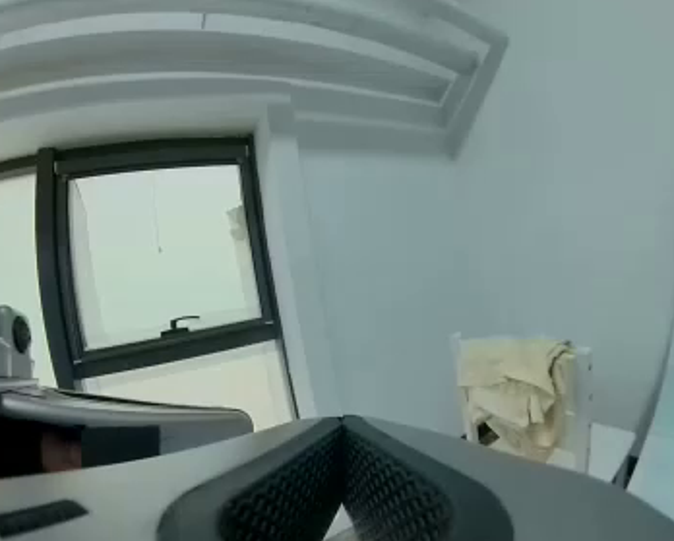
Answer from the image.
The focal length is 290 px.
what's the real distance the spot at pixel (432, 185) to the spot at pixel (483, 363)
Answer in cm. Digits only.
107.9
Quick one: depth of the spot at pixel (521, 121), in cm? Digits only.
112.4
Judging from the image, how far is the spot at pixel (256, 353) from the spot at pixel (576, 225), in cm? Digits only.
149.0
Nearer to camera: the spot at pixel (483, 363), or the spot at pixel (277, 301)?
spot at pixel (483, 363)
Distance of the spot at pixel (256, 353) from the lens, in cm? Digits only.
127.6
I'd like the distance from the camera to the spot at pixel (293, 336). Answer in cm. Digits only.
109.8
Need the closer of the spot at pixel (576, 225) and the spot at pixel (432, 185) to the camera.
spot at pixel (576, 225)
